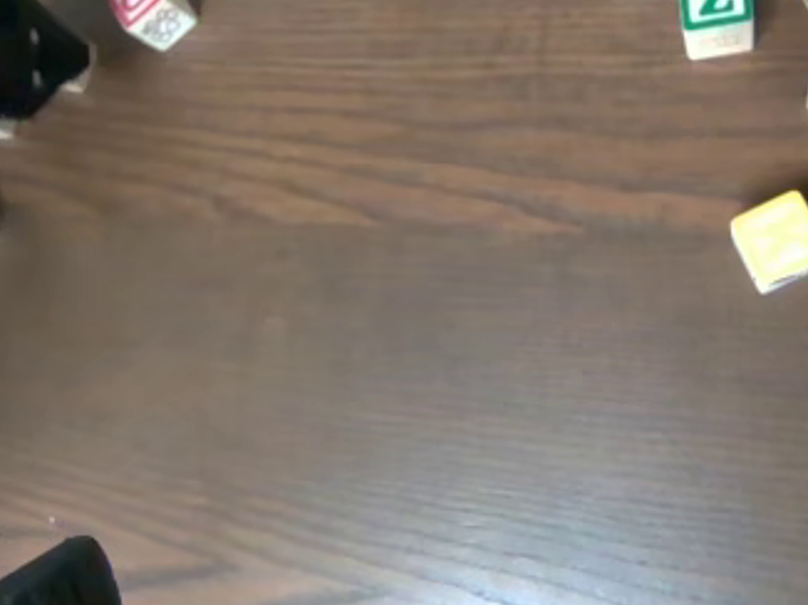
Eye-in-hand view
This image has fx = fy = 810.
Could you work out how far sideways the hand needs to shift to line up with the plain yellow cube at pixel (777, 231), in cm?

right 11.2

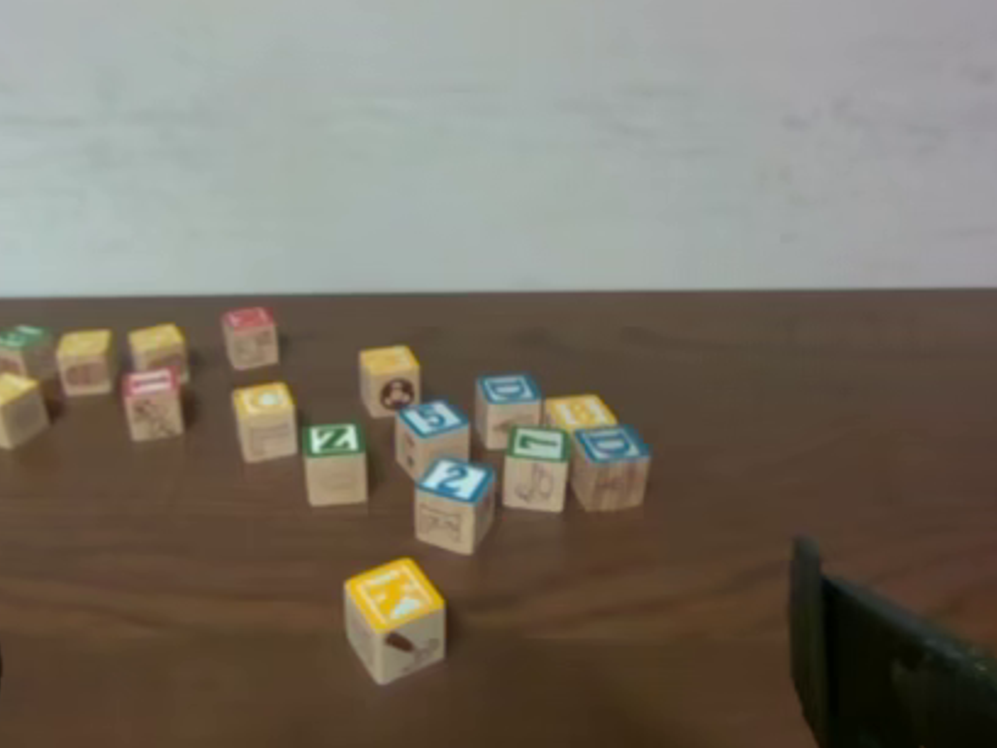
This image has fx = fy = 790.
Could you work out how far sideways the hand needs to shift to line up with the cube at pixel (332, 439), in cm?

left 2.7

